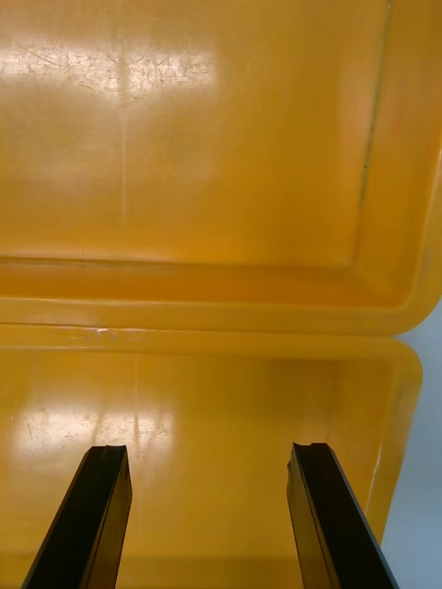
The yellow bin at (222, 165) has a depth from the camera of 0.225 m.
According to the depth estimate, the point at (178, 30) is 0.204 m from the camera.
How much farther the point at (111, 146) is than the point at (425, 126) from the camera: 0.049 m.
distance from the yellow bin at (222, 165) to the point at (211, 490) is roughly 0.254 m
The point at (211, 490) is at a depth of 0.295 m.
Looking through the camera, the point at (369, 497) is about 0.218 m away.
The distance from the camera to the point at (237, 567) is 0.318 m.
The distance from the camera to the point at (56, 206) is 0.230 m.
